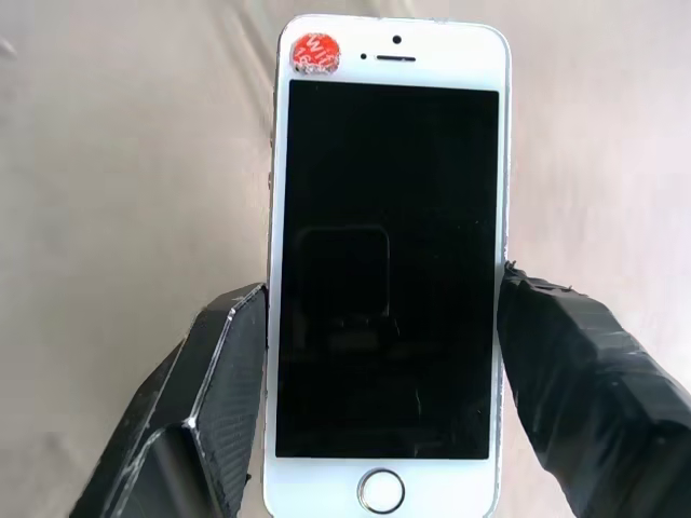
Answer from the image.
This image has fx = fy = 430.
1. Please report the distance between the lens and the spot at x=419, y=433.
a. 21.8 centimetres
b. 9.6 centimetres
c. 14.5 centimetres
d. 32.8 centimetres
b. 9.6 centimetres
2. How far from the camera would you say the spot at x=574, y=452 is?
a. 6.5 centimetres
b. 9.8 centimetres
a. 6.5 centimetres
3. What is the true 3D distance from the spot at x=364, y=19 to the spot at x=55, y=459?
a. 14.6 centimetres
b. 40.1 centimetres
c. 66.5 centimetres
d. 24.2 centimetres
a. 14.6 centimetres
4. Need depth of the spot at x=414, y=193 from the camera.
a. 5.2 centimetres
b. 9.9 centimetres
b. 9.9 centimetres
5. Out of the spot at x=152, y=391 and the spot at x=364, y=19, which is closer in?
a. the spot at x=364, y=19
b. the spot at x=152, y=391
b. the spot at x=152, y=391
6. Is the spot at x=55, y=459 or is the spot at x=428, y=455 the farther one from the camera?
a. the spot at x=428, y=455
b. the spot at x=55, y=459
b. the spot at x=55, y=459
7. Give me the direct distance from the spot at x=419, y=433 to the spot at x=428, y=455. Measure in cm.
0.6 centimetres
